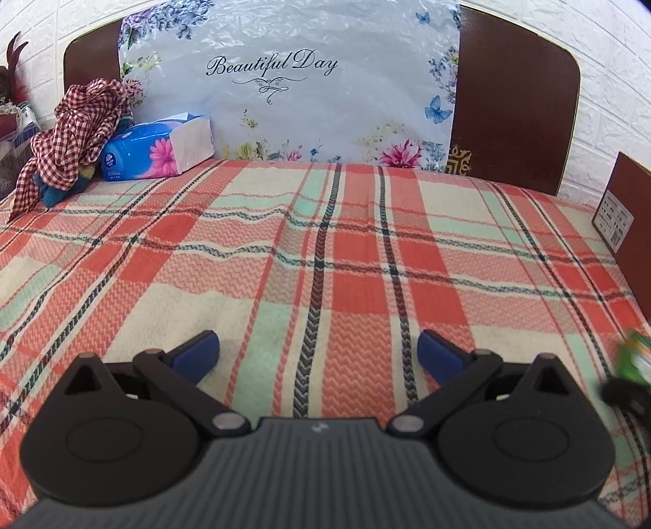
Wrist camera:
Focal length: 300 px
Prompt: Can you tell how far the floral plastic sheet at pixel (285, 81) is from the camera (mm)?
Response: 328 mm

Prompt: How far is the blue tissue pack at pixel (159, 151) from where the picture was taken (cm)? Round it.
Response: 30 cm

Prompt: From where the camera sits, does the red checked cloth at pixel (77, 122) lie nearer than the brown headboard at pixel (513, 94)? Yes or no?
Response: Yes

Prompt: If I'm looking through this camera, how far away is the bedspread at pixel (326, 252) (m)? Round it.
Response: 0.21 m

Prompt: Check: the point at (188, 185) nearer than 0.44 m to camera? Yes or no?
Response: Yes

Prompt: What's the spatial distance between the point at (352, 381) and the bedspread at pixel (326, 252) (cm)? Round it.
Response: 10 cm

